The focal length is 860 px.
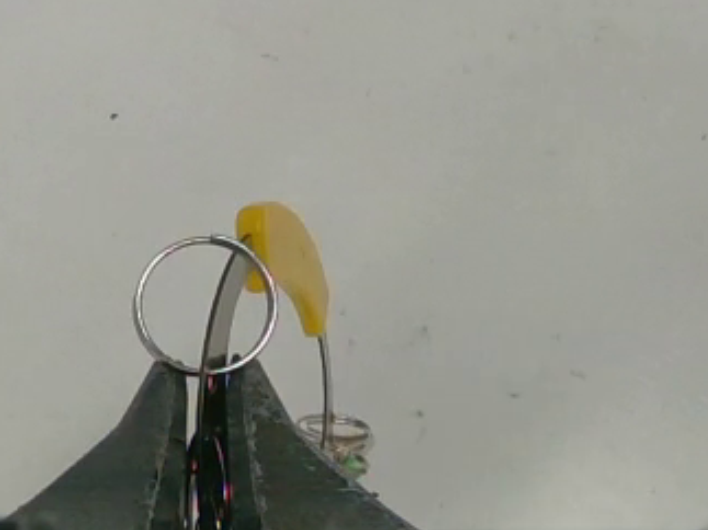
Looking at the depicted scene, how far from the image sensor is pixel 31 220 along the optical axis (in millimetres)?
463

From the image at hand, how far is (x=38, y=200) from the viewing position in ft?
1.54

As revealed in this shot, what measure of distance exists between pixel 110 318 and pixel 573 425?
0.22 m

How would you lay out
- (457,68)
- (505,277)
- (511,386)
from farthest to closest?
(457,68), (505,277), (511,386)

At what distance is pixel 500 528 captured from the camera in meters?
0.37

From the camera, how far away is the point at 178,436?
103mm

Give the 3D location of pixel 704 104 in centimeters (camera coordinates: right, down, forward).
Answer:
(18.1, -8.5, 48.3)

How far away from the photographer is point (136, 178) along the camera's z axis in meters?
0.47

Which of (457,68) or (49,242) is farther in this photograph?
(457,68)

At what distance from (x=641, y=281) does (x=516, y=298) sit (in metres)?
0.06

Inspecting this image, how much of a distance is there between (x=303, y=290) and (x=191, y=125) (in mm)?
319

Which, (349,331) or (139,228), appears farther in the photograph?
(139,228)

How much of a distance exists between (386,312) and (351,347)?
25 millimetres

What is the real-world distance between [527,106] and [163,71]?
0.21 meters

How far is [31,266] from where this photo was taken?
0.45 meters

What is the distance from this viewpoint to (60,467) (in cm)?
38.5

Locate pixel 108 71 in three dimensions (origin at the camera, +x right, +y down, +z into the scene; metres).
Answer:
(-0.153, -0.122, 0.523)

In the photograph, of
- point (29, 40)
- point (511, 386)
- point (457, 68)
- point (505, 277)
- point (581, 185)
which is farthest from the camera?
point (29, 40)

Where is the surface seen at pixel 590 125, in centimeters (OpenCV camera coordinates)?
(12.3, -7.4, 47.9)

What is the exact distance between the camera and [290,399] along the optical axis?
39.9 cm

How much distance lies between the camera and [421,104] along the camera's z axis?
1.620ft

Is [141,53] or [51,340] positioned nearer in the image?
[51,340]

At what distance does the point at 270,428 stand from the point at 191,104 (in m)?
0.42
